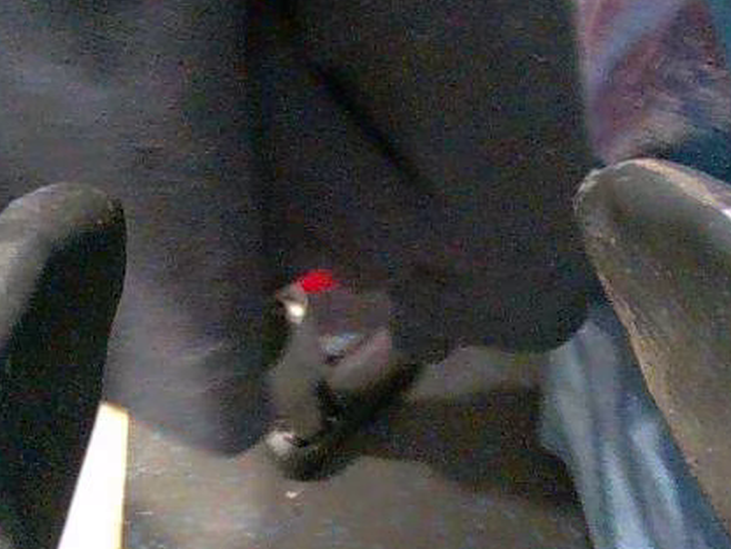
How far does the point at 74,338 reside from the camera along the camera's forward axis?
7.6 cm

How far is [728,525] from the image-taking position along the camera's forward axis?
0.08m

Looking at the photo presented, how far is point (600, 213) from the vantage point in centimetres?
10.0

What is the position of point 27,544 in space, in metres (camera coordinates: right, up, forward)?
(-0.031, -0.025, 0.066)

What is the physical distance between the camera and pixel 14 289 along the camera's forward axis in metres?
0.07

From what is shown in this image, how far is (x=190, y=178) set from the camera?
0.13 metres

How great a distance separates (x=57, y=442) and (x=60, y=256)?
0.02m

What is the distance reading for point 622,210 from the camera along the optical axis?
0.305ft

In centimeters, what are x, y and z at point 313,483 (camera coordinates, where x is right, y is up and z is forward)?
(-5.1, -20.0, 70.2)

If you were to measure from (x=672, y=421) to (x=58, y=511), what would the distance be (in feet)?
0.23

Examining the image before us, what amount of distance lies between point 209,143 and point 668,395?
84mm

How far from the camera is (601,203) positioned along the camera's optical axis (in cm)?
10.0

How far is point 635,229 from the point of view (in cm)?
9.0

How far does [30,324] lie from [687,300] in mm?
70

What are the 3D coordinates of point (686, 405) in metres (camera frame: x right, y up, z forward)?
(0.037, -0.015, 0.086)

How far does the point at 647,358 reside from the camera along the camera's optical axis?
0.09 meters
